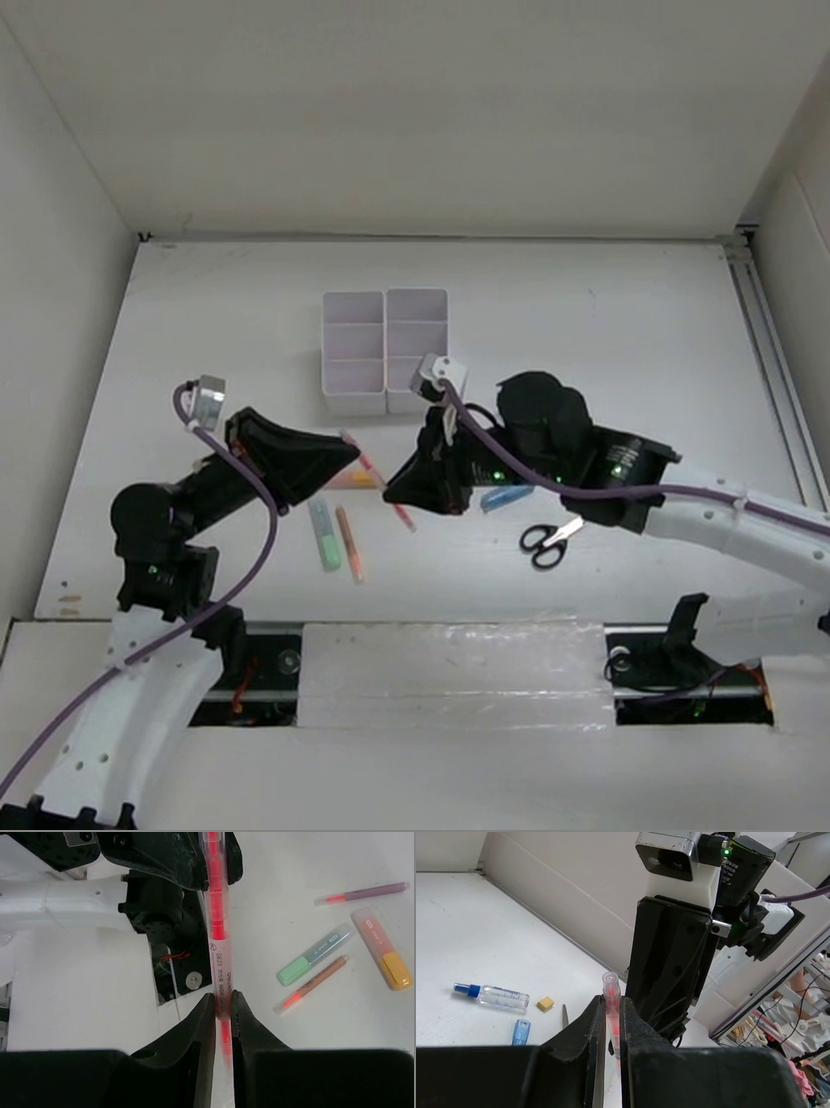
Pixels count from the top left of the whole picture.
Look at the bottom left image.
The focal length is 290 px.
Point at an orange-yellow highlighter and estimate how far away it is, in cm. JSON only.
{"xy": [383, 949], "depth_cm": 35.8}
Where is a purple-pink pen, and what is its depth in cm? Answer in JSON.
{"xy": [363, 894], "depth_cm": 39.9}
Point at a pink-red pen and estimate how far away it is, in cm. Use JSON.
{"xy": [218, 930], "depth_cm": 12.2}
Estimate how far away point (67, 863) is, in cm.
25.8
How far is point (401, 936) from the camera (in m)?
0.365
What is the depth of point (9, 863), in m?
0.263
